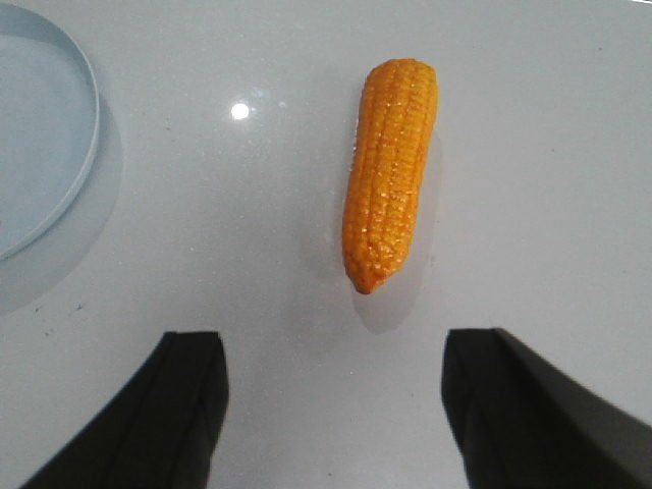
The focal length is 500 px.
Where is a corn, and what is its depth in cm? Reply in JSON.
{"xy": [399, 94], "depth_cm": 27.4}
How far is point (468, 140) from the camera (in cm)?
31.7
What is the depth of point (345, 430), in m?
0.264
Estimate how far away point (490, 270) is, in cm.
29.0
